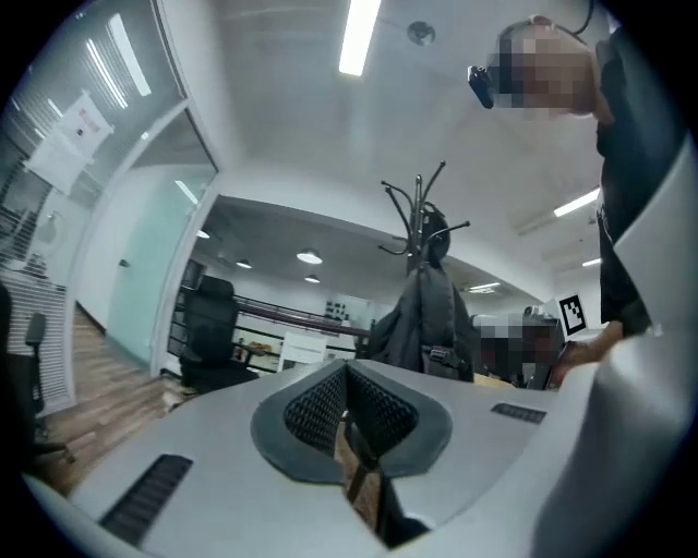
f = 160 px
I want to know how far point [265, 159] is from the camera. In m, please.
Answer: About 1.86 metres from the camera.
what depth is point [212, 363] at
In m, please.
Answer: Point [212, 363] sits about 1.05 metres away.
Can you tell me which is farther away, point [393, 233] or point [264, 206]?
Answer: Point [393, 233], by depth.
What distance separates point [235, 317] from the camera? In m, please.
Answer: I'd say 1.34 metres.
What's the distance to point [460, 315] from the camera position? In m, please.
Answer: Somewhere near 0.39 metres.
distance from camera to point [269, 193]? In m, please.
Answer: 1.76 metres or so.
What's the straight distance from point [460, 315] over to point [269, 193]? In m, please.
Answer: Looks like 2.17 metres.
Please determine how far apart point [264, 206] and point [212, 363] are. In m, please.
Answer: My estimate is 1.75 metres.
